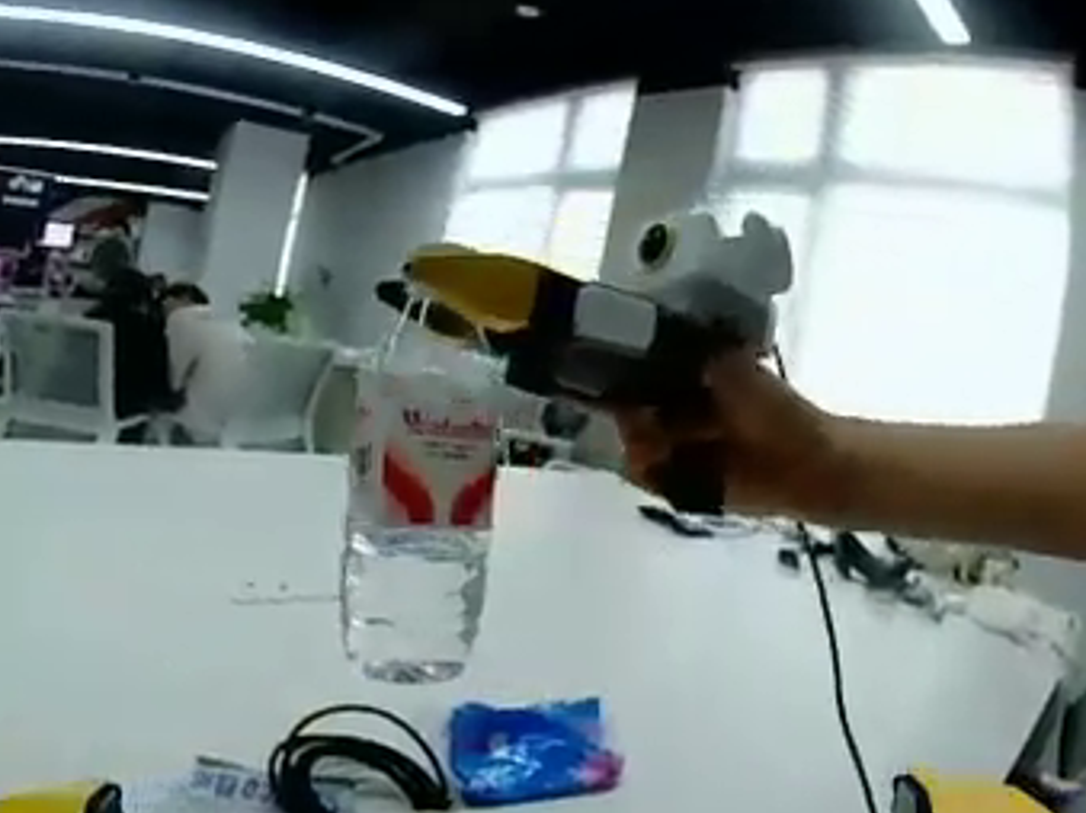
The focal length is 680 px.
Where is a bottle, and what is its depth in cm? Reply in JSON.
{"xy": [424, 462], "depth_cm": 24.6}
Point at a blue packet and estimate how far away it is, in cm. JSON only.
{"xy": [517, 753], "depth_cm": 45.3}
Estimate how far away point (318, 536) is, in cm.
84.4
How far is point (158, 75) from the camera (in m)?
4.047
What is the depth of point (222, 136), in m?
5.240
